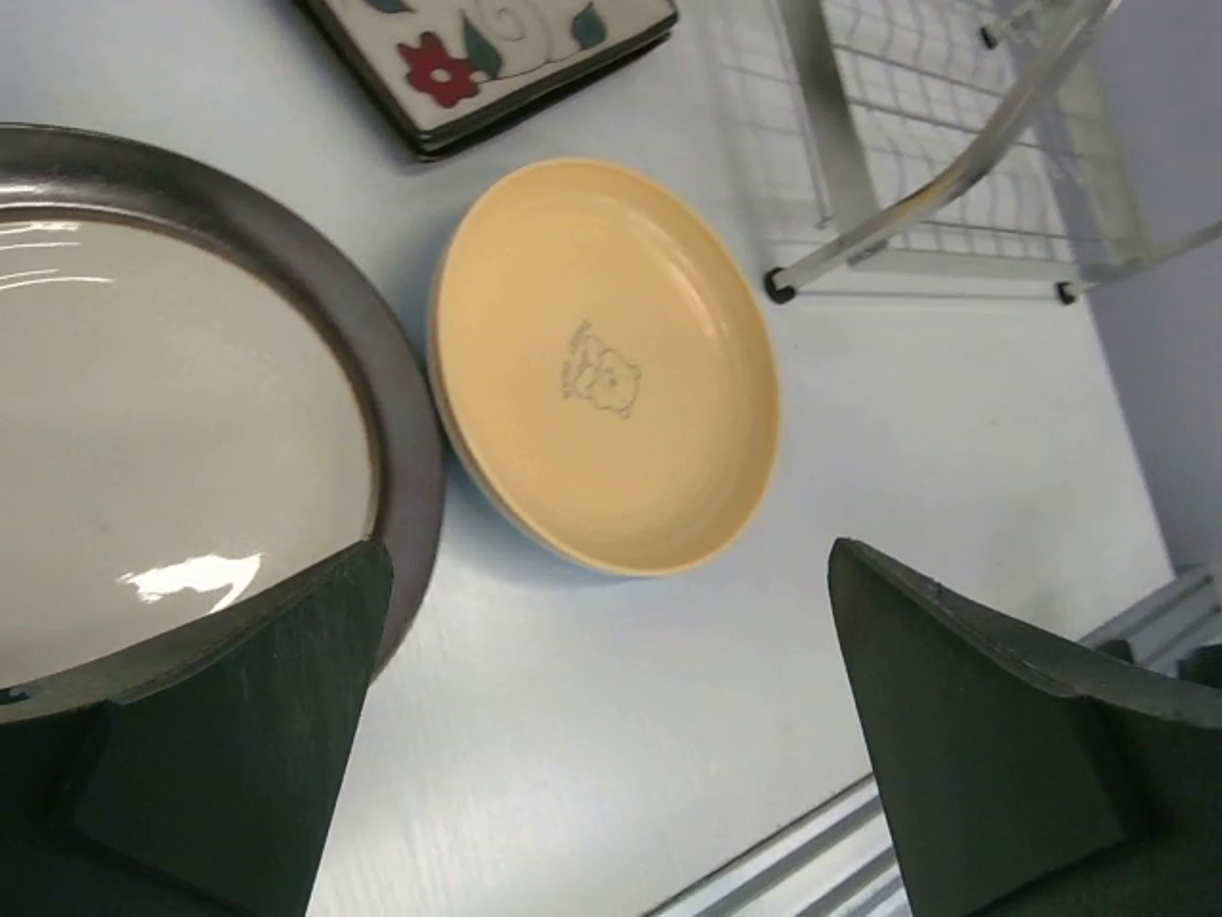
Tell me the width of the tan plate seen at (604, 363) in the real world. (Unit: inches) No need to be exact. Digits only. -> 8
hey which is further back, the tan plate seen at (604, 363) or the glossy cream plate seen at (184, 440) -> tan plate
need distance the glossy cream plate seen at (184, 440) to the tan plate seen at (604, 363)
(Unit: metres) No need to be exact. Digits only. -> 0.19
